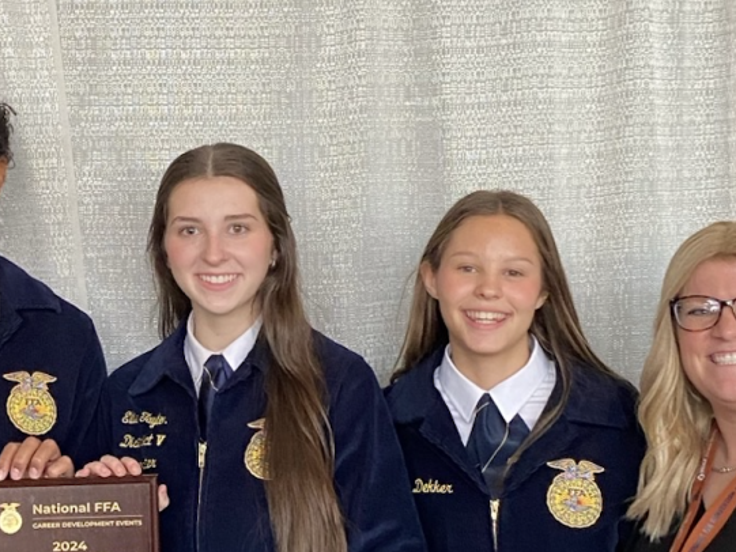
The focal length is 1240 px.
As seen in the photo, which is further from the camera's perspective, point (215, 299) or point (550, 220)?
point (550, 220)

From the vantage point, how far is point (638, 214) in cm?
277

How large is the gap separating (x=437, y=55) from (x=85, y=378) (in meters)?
1.07

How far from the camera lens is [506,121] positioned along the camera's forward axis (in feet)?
8.97

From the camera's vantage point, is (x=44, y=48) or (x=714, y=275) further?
(x=44, y=48)

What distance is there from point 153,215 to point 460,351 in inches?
26.9

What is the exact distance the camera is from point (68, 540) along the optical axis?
191 centimetres

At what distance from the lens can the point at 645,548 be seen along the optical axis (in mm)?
2150

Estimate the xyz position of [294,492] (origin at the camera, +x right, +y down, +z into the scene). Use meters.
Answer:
(-0.12, 0.36, 2.05)

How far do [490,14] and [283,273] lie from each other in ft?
2.84

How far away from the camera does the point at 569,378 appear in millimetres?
2283

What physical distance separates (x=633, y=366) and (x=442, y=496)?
752 mm

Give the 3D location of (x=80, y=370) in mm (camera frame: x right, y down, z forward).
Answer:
(-524, 173, 2216)

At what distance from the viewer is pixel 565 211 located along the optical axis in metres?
2.75

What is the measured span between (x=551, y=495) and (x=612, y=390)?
0.25m

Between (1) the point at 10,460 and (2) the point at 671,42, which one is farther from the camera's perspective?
(2) the point at 671,42

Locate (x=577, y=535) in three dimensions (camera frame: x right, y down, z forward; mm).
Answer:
(354, 445, 2176)

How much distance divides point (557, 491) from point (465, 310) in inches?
13.8

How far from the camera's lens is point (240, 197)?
7.02ft

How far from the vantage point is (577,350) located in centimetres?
238

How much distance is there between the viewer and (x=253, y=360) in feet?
7.05
